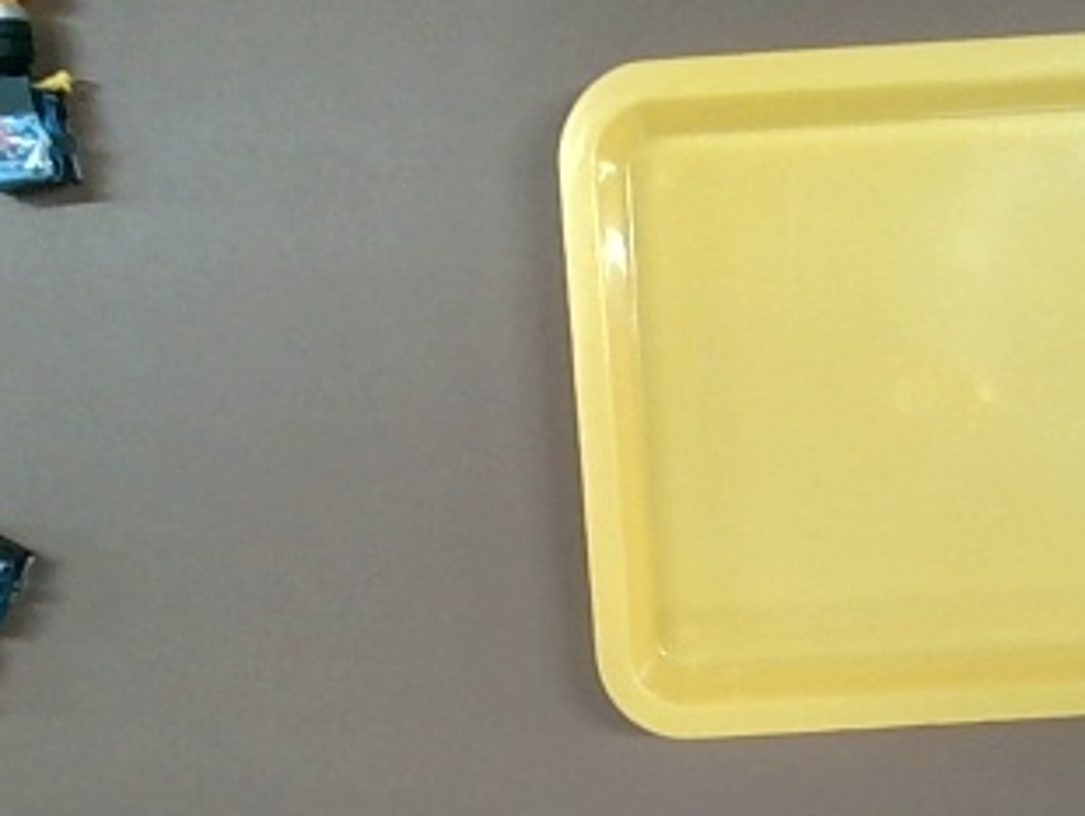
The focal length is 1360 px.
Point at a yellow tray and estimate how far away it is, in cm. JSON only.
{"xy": [1002, 362], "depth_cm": 55.3}
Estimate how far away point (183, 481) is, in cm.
56.5
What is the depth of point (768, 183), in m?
0.540
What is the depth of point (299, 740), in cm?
58.5
